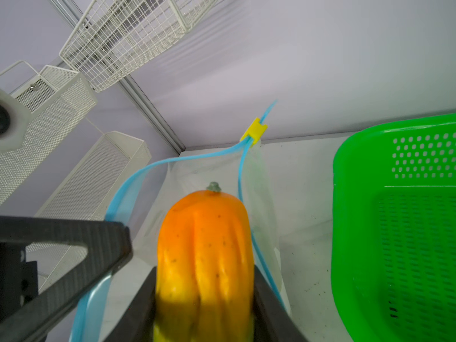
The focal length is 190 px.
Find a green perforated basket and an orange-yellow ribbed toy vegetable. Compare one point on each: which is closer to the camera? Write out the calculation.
Green perforated basket: at (406, 236), depth ≈ 25.5 cm
Orange-yellow ribbed toy vegetable: at (205, 251), depth ≈ 7.0 cm
Compare the depths: 7.0 < 25.5
Closer: orange-yellow ribbed toy vegetable
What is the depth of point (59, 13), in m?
0.458
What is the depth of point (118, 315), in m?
0.423
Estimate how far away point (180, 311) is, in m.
0.065
